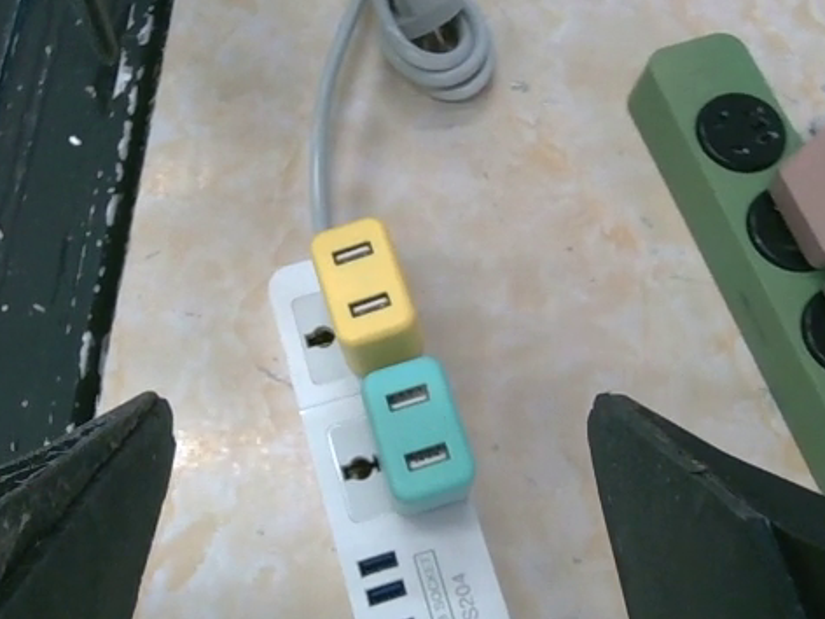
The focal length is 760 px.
Q: Scanning the photo from top to bottom, do you reach the socket @ column 705, row 69 after the mustard-yellow USB plug @ column 369, row 305?
A: no
Q: To nest the adjacent teal plug @ column 427, row 460 onto the socket @ column 705, row 69, which horizontal direction must the adjacent teal plug @ column 427, row 460 move as the camera sees it: left or right?
A: right
Q: Which way in the image should the socket @ column 705, row 69 be dragged so it ends up nearer the mustard-yellow USB plug @ column 369, row 305, right or left?
A: left
Q: If a torch held at the camera lights two identical objects, which ends up lit more strongly, the adjacent teal plug @ column 427, row 460 or the socket @ column 705, row 69?
A: the adjacent teal plug
